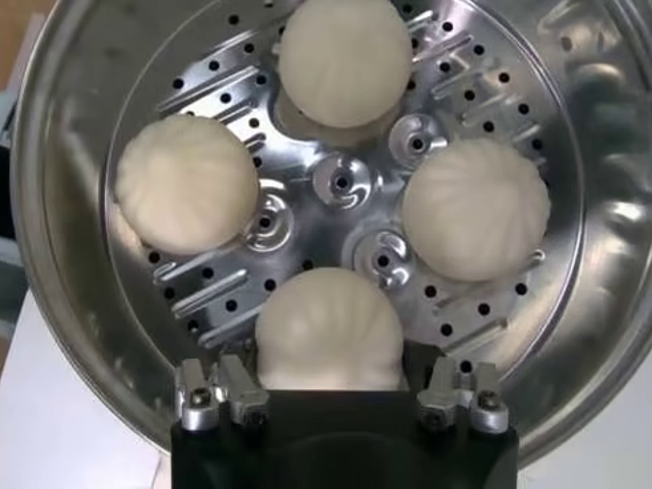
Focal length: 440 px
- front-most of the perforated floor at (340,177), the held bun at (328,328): The held bun.
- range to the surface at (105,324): 8.2 inches.
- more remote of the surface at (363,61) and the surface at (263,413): The surface at (363,61).
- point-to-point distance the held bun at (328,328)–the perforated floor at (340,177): 3.7 inches.
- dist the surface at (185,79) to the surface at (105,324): 6.2 inches.
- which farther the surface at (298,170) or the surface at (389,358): The surface at (298,170).
